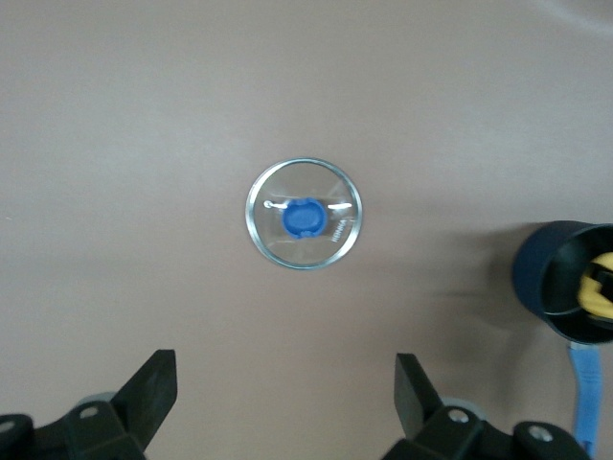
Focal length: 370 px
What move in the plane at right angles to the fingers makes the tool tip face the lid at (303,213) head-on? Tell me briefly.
Just 0.1 cm to the right and 6.0 cm up.
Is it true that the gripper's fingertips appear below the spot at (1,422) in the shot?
No.
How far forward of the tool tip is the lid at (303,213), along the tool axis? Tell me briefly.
Something like 35.1 cm.
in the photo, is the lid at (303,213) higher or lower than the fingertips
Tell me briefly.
The lid at (303,213) is higher in the photo.
